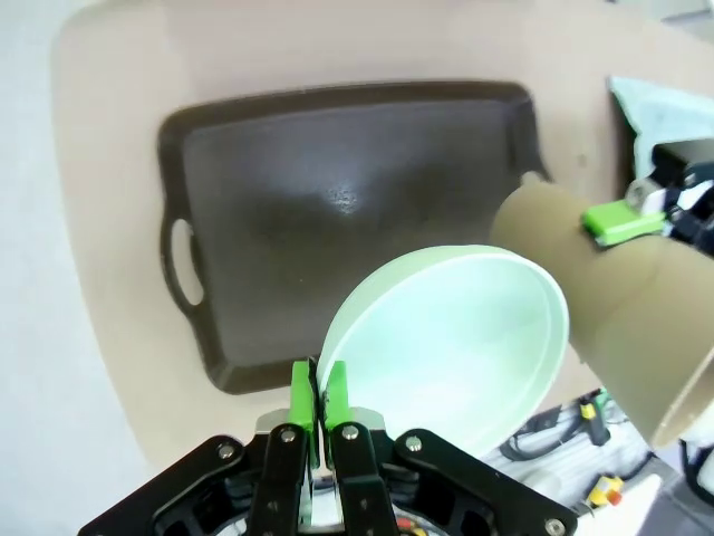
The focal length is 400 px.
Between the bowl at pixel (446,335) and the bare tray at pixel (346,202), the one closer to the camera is the bowl.
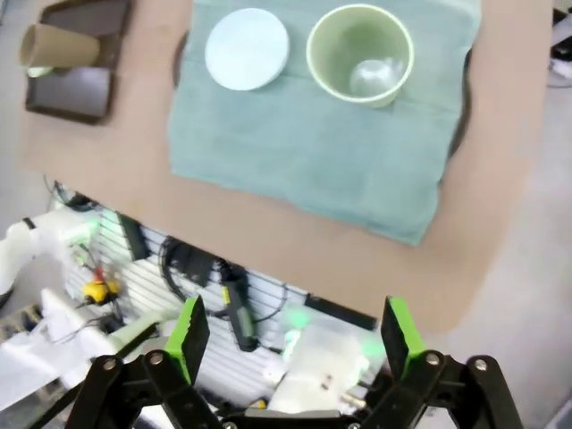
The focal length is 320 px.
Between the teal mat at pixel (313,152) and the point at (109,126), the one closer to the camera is the teal mat at pixel (313,152).
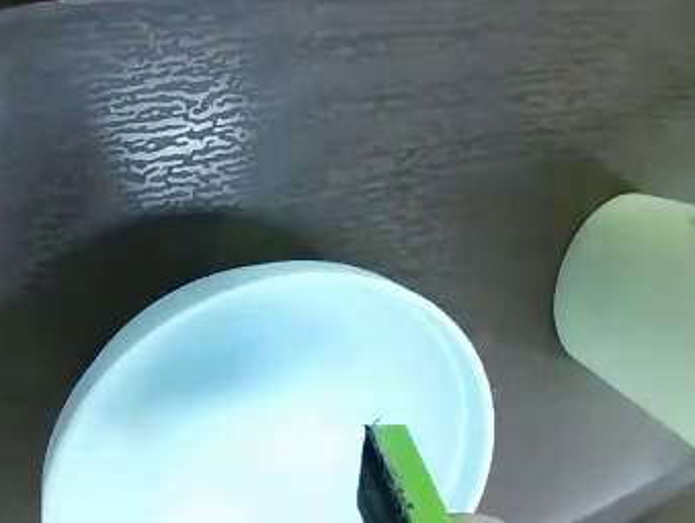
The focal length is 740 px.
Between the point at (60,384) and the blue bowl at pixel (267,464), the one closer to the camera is the blue bowl at pixel (267,464).
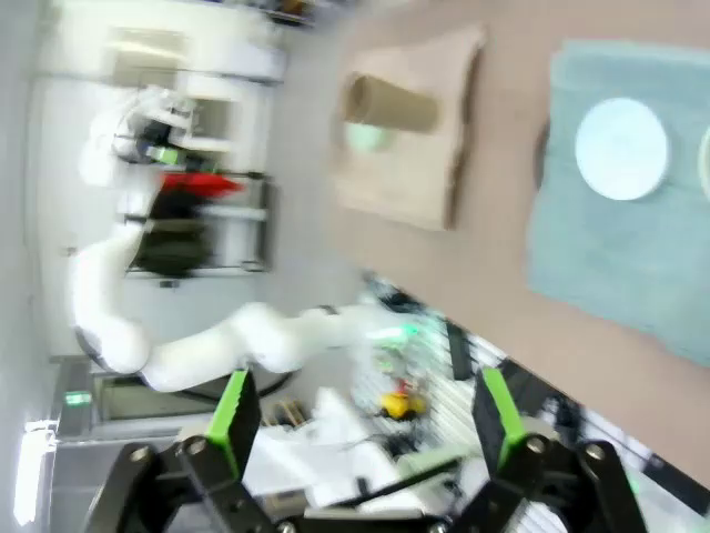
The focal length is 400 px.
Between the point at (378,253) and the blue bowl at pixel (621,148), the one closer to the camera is the blue bowl at pixel (621,148).
